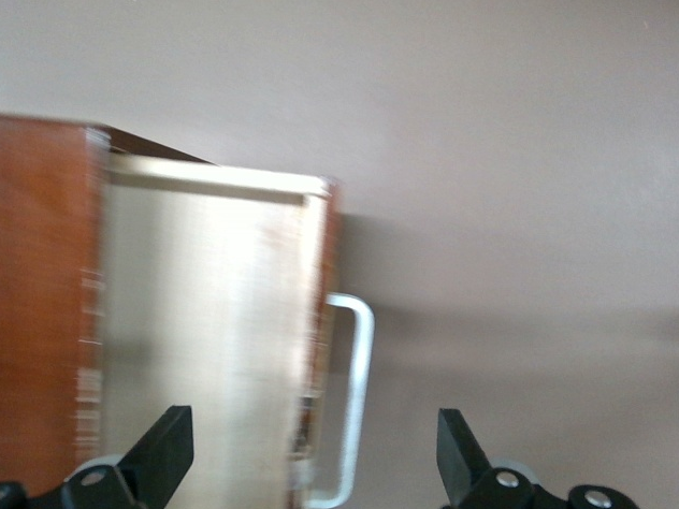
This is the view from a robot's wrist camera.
### Tell me the distance from the camera to the wooden box @ 45,320.
239 millimetres.

### Tell which is farther away: the point at 552,436 or the point at 190,318.
The point at 552,436.

### Estimate the distance that separates the wooden box @ 45,320 and the point at 656,403.
570 millimetres.

### The point at 656,403: more than 300 millimetres from the lens or not? Return a boolean.
True

### From the camera, how far is the point at 316,462?
466 millimetres.

